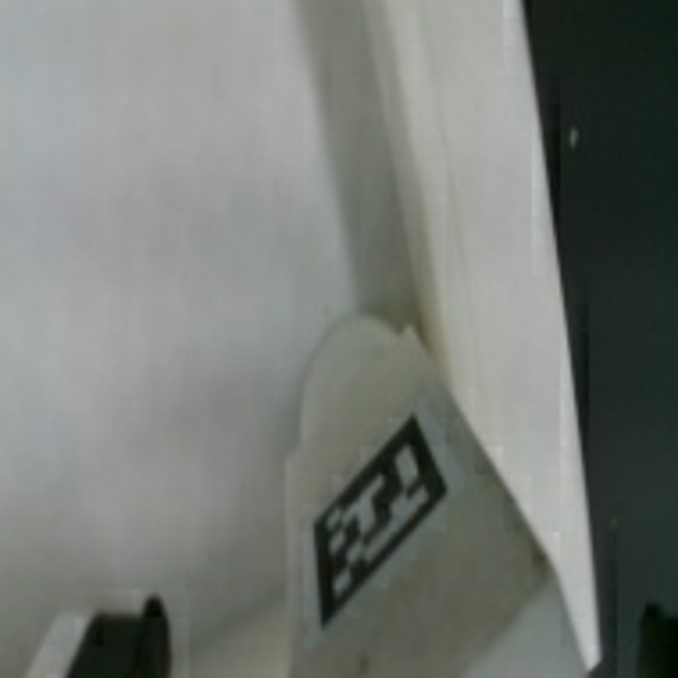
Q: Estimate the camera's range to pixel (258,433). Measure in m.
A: 0.148
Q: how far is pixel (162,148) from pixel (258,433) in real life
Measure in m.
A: 0.046
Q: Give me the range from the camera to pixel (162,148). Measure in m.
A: 0.137
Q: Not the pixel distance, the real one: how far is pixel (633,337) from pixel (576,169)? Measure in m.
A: 0.033
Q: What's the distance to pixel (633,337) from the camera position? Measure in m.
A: 0.159
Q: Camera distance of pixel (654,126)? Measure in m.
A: 0.153
